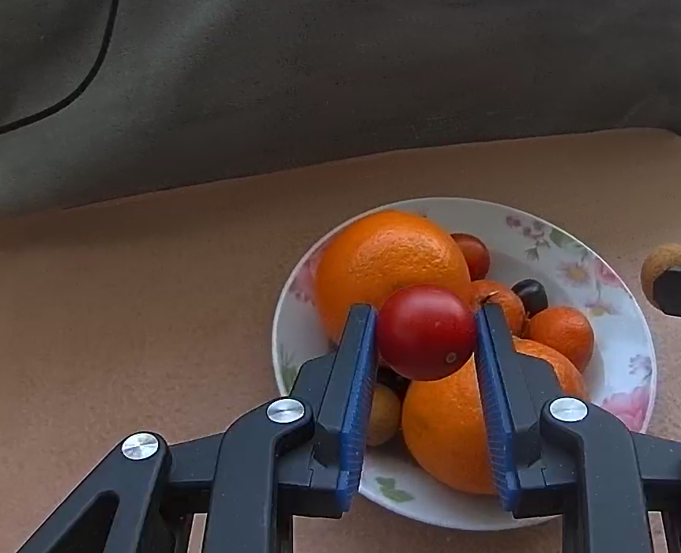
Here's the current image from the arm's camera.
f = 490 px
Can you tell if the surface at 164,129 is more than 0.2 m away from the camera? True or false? True.
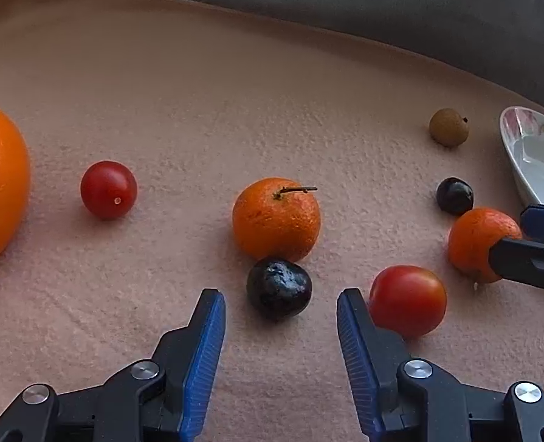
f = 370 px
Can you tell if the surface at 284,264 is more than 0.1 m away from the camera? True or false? True.
